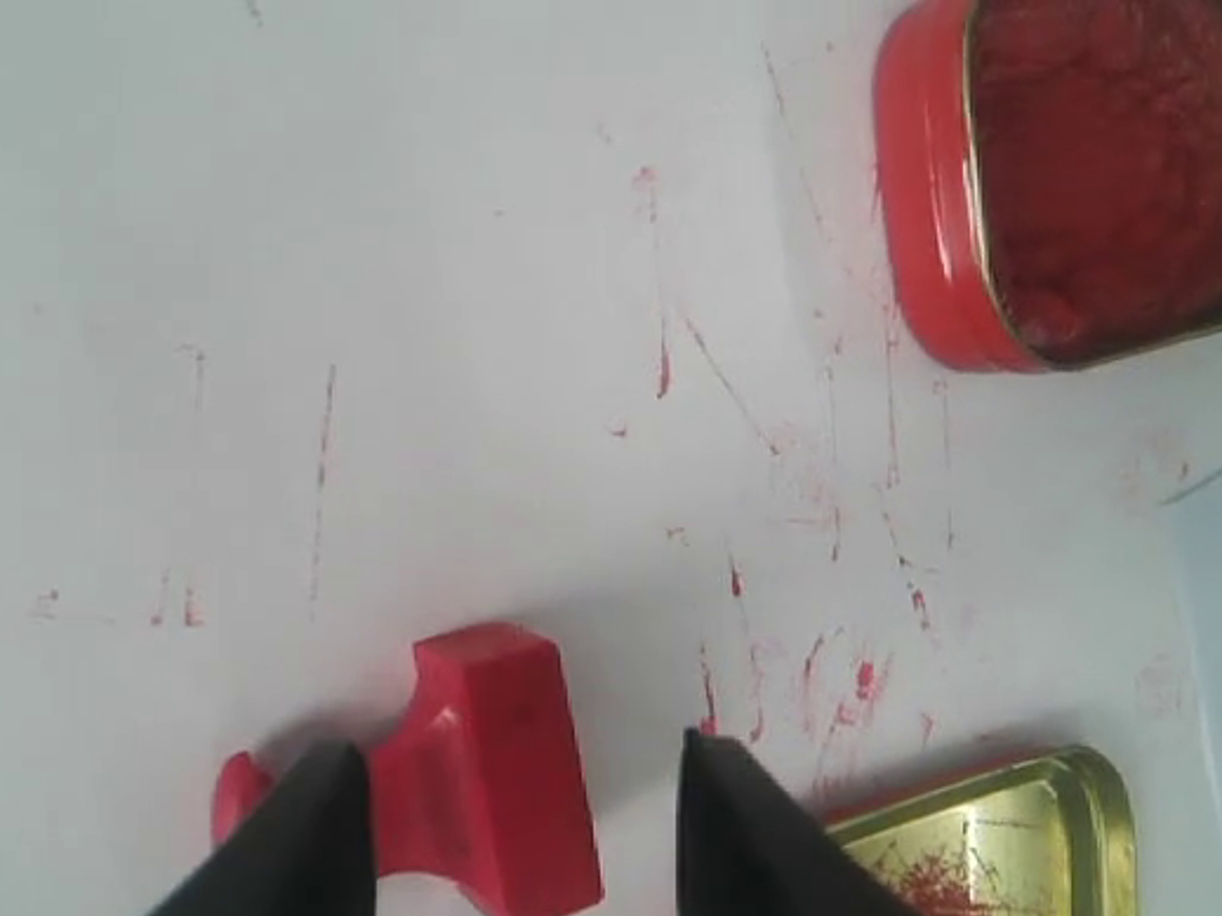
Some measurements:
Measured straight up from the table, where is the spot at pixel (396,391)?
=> 0.000 m
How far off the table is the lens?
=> 0.164 m
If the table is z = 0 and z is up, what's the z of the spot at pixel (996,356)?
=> 0.018 m
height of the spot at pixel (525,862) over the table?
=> 0.022 m
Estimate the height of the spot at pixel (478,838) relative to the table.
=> 0.019 m
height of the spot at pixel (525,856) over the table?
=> 0.022 m
